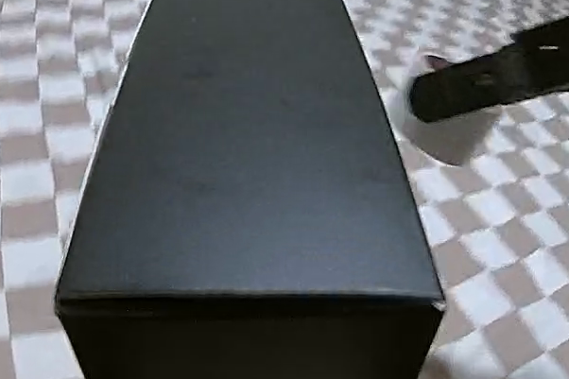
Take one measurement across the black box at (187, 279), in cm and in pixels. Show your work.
Real size ≈ 4.3 cm
Opposite edges: (61, 320), (415, 206)
Size in the image = sqrt((415 - 61)^2 + (320 - 206)^2) = 372 px
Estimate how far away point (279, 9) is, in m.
0.110
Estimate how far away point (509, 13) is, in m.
0.811
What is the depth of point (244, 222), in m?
0.066
